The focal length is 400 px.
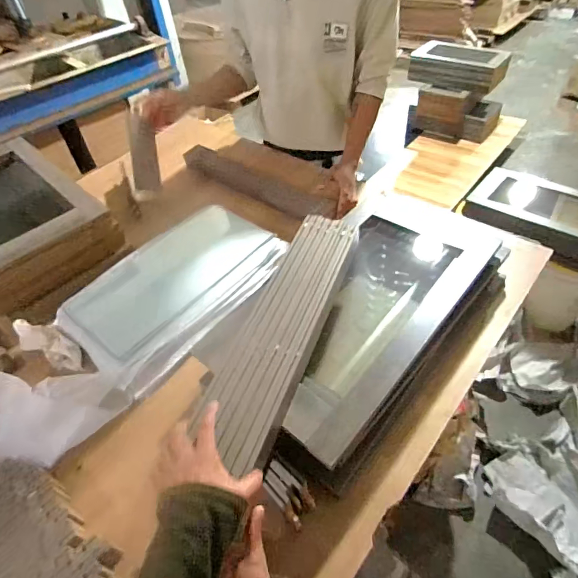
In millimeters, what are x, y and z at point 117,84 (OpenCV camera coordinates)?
(-971, -1157, 2254)

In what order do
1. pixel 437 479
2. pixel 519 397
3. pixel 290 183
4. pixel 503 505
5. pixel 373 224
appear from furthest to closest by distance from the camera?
pixel 519 397, pixel 437 479, pixel 503 505, pixel 290 183, pixel 373 224

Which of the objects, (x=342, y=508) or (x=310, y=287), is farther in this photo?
(x=310, y=287)

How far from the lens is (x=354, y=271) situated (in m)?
0.790

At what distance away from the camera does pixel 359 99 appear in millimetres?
1063

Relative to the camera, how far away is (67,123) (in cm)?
216.8

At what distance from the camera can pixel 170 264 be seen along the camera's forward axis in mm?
931

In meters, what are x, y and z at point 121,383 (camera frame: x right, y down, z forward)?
(-0.287, 0.162, 0.681)

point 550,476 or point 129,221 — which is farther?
point 550,476

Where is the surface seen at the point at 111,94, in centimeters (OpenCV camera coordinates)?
(-99.5, -108.9, 223.8)

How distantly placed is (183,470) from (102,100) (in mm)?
2335

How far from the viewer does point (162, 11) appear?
2.287 metres

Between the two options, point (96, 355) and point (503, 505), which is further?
point (503, 505)

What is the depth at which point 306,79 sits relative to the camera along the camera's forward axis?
1.018 meters

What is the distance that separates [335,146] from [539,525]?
1258 millimetres

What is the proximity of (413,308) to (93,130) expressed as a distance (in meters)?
2.221

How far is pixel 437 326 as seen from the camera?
0.633 m

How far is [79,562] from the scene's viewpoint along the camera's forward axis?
504mm

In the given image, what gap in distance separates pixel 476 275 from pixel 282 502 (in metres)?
0.484

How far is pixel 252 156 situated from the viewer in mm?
1106

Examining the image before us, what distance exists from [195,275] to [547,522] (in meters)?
1.361

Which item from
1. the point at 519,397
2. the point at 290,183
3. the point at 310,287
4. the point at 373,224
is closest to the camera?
the point at 310,287

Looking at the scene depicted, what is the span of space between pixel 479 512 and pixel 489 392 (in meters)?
0.466
